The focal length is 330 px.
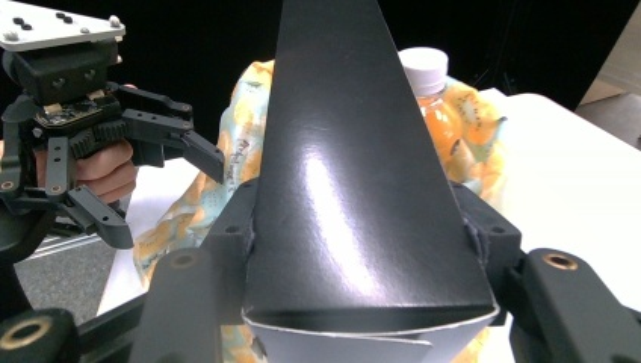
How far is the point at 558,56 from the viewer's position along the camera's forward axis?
43.32 inches

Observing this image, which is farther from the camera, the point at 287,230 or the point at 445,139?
the point at 445,139

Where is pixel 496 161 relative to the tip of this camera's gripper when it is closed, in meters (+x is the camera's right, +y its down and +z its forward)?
(0.095, -0.018, 0.081)

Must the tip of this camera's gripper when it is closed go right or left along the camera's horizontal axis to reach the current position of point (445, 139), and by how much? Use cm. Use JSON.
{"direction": "right", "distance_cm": 6.6}

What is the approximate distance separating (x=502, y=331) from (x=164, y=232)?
10.81 inches

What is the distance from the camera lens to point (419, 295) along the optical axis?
6.3 cm

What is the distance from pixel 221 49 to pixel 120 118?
2.963 feet

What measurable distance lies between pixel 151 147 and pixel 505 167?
24.2cm

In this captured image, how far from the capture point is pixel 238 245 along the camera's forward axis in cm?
7.1

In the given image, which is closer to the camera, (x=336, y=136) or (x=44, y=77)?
(x=336, y=136)

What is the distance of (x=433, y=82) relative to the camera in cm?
18.2

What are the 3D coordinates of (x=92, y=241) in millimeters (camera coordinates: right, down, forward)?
(-860, 230, 1235)

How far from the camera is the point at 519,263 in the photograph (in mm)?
70

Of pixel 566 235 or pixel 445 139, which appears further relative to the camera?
pixel 566 235

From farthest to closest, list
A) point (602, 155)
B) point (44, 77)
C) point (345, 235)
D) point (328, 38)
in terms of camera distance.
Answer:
point (602, 155) → point (44, 77) → point (328, 38) → point (345, 235)

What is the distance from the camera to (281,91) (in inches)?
4.80

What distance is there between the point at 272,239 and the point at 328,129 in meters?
0.040

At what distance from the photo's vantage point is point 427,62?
180 mm

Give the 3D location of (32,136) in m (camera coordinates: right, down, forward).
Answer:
(-0.179, -0.027, 0.203)

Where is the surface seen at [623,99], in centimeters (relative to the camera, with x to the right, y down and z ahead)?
(150.8, -40.5, 162.0)

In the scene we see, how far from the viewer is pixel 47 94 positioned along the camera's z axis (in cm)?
20.1

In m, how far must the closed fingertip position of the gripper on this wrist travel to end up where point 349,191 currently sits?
0.030

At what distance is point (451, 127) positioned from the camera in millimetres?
196

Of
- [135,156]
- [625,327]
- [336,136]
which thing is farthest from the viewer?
[135,156]

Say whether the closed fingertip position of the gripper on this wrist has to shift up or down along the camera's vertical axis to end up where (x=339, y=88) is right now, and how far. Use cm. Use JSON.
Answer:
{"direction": "up", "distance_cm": 4.1}

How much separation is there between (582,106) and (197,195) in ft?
6.514
